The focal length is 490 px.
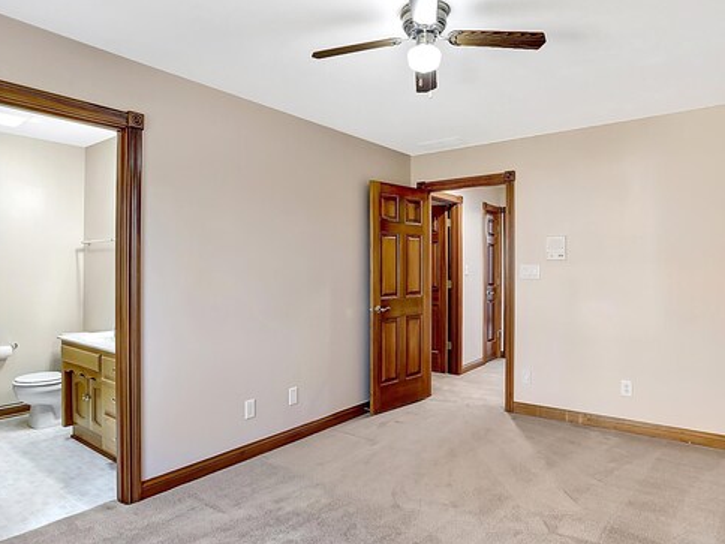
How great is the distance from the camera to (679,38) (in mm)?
2477

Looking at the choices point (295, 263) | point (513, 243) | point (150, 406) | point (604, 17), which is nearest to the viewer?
point (604, 17)

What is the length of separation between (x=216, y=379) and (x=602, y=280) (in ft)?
9.93

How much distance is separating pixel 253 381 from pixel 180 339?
0.67 metres

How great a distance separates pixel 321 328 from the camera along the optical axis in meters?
3.93

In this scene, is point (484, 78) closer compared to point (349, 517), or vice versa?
point (349, 517)

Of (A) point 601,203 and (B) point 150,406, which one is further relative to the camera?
(A) point 601,203

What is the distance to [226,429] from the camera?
3.17 metres

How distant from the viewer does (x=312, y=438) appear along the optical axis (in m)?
3.71

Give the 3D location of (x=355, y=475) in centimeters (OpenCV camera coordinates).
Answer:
(-5, 125, 303)

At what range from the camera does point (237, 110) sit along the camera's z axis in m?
3.22

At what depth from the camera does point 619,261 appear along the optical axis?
3908mm

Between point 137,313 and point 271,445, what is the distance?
140 centimetres

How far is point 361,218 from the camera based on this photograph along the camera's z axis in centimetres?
438

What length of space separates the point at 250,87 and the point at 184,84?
15.7 inches

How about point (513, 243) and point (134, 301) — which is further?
point (513, 243)

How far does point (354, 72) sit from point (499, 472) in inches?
101

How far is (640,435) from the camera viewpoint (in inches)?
150

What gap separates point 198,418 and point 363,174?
8.11ft

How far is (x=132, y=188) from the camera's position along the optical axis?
262cm

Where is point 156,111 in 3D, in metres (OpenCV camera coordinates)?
(-1.18, -0.92, 2.76)

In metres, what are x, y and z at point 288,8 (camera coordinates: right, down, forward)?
(-0.33, -1.16, 2.14)

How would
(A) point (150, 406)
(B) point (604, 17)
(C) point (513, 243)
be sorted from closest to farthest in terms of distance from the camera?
(B) point (604, 17), (A) point (150, 406), (C) point (513, 243)
